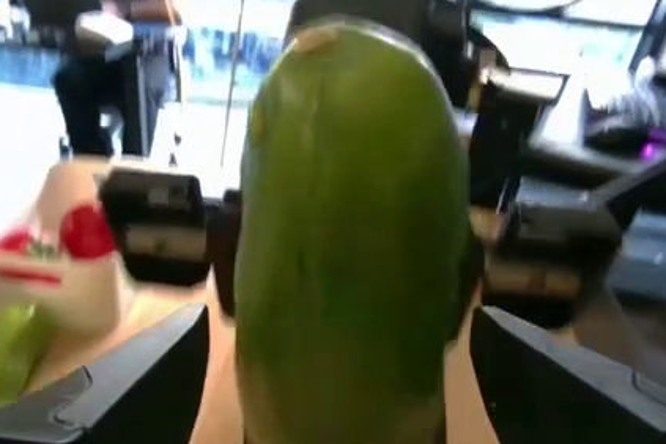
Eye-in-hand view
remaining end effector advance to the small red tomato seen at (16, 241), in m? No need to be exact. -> Depth-wise, along the approach, the small red tomato seen at (16, 241) lies in front of the fingers by 0.33 m.
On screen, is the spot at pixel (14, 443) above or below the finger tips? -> The spot at pixel (14, 443) appears below the finger tips in the photo.
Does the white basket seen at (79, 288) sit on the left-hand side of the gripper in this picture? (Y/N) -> Y.
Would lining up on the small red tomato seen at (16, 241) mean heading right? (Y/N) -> N.
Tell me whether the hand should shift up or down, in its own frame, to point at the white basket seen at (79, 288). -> In gripper coordinates, pointing straight at the white basket seen at (79, 288) requires the gripper to move down.
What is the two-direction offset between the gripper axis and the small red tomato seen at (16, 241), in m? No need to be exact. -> In the end effector's frame, pointing the fingers straight at the small red tomato seen at (16, 241) calls for a shift of 0.26 m left and 0.10 m down.
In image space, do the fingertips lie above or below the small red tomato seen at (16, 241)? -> In the photo, the fingertips are below the small red tomato seen at (16, 241).
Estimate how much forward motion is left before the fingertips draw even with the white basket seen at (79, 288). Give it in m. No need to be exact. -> In the gripper's forward direction, the gap from the tips to the white basket seen at (79, 288) measures 0.29 m.
